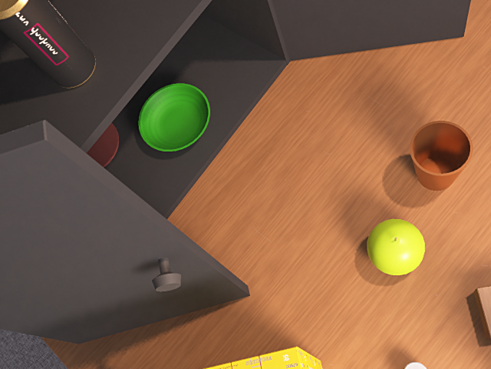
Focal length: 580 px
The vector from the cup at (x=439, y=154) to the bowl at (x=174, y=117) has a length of 0.392 m.
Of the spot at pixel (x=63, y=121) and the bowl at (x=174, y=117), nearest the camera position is the spot at pixel (x=63, y=121).
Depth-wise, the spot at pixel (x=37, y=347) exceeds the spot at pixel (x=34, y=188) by 1.364 m.
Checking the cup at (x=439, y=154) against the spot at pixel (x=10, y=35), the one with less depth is the spot at pixel (x=10, y=35).
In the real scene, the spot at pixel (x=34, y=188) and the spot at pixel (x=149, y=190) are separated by 0.492 m, point to point.
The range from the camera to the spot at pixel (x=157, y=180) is 0.860 m.
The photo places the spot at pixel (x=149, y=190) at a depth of 0.858 m.
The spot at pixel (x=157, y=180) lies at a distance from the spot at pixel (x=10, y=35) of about 0.351 m.
